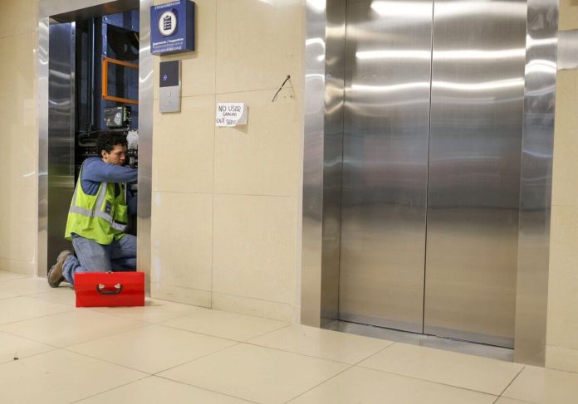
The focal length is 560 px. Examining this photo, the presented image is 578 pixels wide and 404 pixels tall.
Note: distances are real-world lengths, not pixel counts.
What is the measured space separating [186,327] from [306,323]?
0.77 meters

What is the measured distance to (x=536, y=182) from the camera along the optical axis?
289cm

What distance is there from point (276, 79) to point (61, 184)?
105 inches

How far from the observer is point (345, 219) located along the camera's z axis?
3.81 meters

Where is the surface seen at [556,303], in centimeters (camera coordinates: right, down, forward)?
(136, 52, 288)

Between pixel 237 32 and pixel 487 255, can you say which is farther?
pixel 237 32

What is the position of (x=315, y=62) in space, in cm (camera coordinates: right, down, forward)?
(17, -89, 359)

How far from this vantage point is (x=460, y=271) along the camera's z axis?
342cm

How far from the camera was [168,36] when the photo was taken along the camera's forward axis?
4199mm

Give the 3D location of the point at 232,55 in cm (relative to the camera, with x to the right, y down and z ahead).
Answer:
(-40, -104, 398)

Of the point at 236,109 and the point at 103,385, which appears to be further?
the point at 236,109

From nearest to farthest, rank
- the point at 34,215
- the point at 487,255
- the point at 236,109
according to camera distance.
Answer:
the point at 487,255 < the point at 236,109 < the point at 34,215

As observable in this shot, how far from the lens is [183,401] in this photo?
2.43 meters

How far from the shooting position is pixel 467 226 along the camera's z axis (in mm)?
3400

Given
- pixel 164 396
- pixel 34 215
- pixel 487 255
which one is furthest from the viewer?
pixel 34 215

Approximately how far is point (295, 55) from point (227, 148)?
2.68ft

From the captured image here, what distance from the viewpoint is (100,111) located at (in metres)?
5.62

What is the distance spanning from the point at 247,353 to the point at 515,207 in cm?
173

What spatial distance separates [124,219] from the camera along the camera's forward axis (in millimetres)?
4988

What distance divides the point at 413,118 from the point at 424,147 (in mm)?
199

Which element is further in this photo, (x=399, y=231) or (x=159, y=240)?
(x=159, y=240)

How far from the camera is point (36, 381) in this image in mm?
2615

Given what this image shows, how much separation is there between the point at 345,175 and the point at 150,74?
69.7 inches
